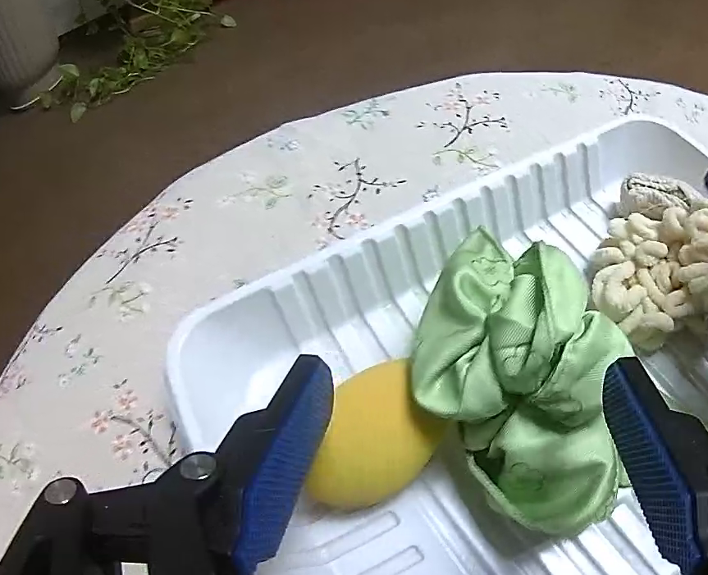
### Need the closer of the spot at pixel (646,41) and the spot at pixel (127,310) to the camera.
spot at pixel (127,310)

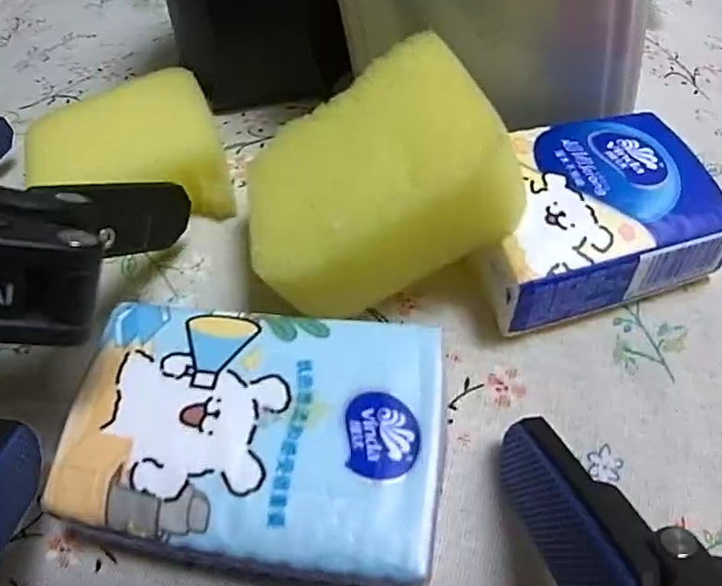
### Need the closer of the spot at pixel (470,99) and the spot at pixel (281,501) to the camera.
spot at pixel (281,501)

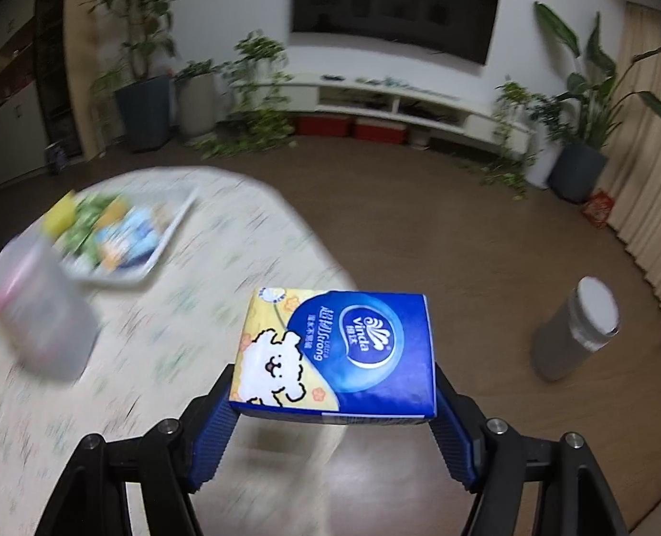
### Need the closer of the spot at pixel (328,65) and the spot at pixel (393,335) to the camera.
spot at pixel (393,335)

